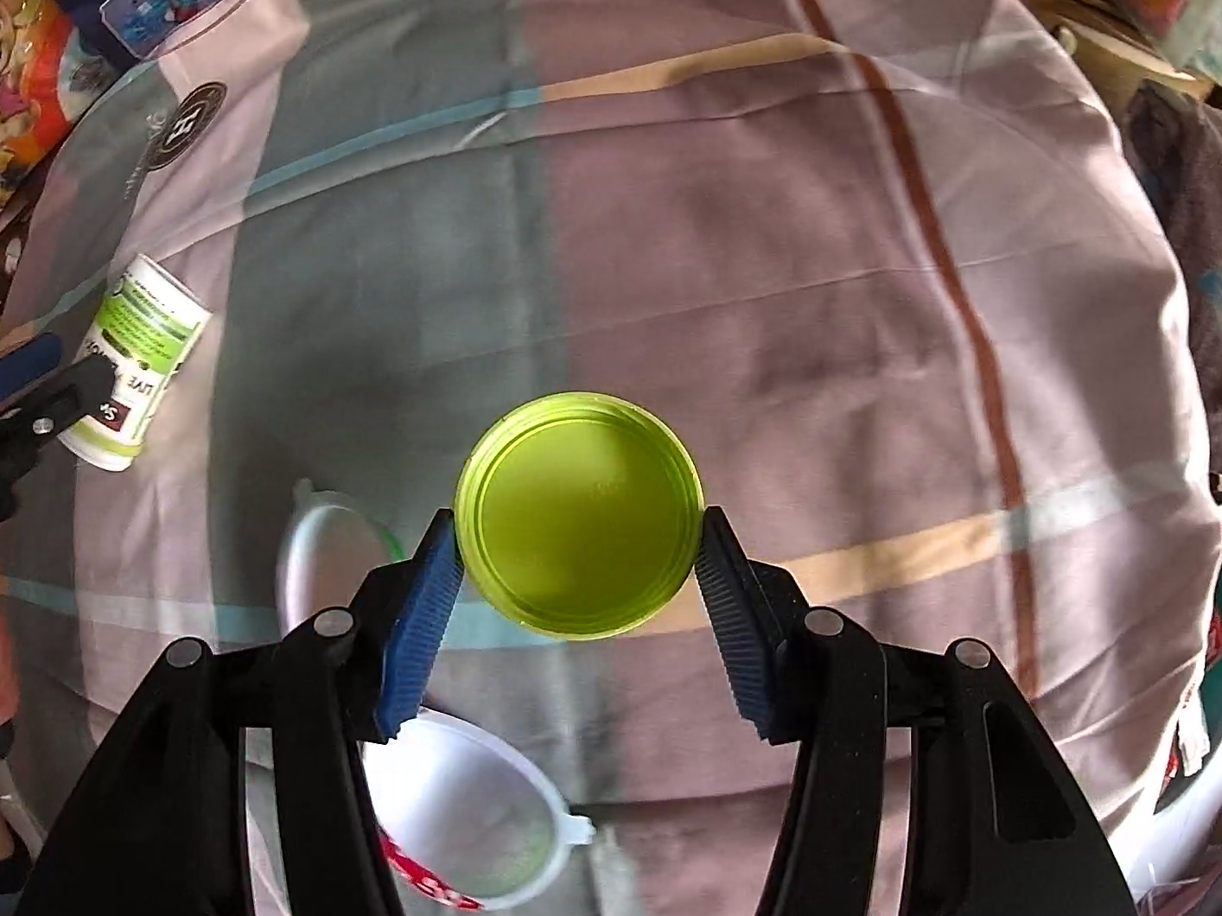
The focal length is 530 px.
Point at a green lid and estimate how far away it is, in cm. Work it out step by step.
Location: (580, 497)
Edges: (563, 636), (591, 393)
Span in the image = √((591 - 563)² + (636 - 393)²) = 245 px
True span ≈ 5.6 cm
Depth = focal length × true span / span in the image = 530 × 5.6 / 245 = 12.1 cm
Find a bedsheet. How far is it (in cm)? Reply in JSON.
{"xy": [734, 146], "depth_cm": 18.4}
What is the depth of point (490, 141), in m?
0.202
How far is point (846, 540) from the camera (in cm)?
14.0
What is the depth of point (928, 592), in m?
0.130
